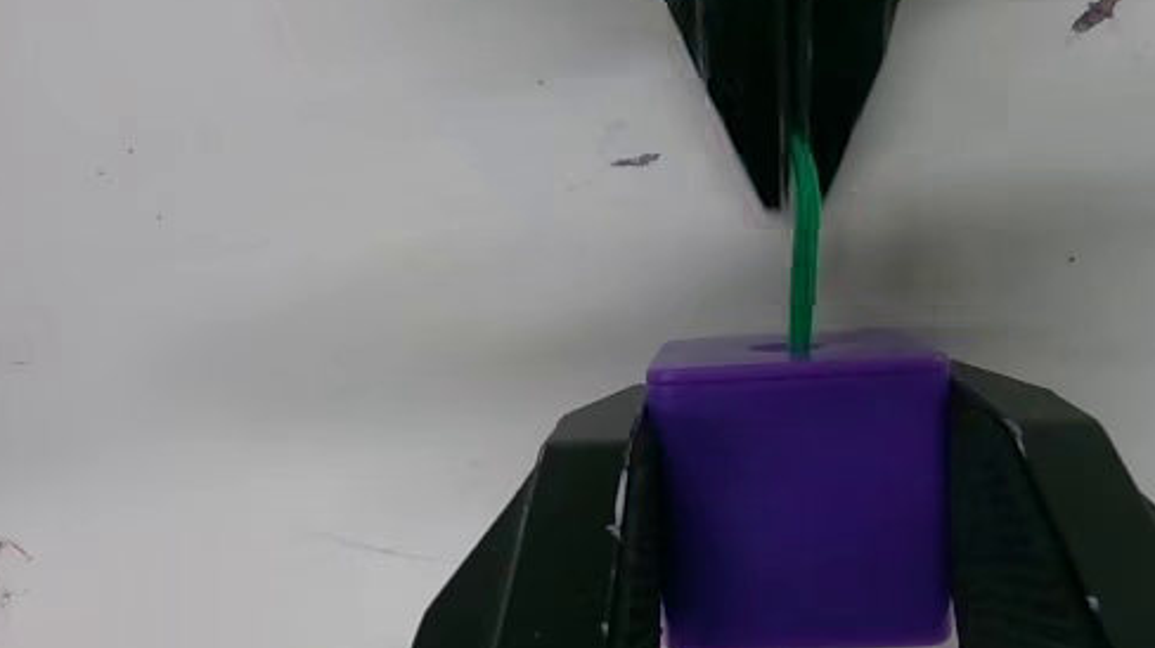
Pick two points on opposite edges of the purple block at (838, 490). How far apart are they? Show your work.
True size ≈ 2.6 cm
Edge pixels: (667, 498), (944, 486)
Size in the image = sqrt((944 - 667)^2 + (498 - 486)^2) = 277 px
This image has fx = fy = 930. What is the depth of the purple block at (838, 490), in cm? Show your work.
Distance = focal length * true size / size in the image = 930 * 2.6 / 277 = 8.7 cm
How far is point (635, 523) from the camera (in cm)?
7.4
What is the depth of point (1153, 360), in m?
0.11
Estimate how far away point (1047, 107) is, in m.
0.12
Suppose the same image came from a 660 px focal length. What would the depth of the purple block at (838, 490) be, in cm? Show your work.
Distance = focal length * true size / size in the image = 660 * 2.6 / 277 = 6.2 cm
